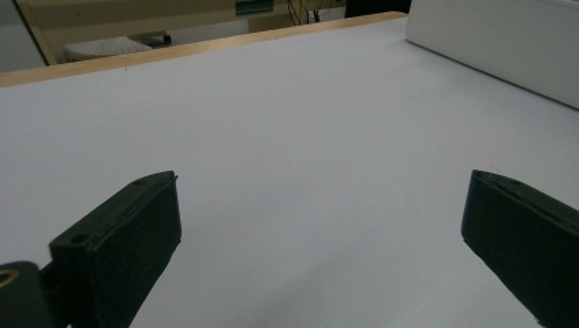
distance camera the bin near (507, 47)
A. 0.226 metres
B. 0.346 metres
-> B.
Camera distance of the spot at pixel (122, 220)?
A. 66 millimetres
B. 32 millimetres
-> A.
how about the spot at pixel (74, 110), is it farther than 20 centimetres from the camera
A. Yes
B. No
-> A.
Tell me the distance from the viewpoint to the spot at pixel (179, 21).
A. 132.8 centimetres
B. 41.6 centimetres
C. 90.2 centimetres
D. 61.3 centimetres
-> A.
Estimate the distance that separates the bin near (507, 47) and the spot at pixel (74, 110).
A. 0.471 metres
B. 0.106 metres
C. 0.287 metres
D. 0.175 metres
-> A.
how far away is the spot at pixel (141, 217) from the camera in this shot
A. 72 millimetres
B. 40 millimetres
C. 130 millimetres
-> A.
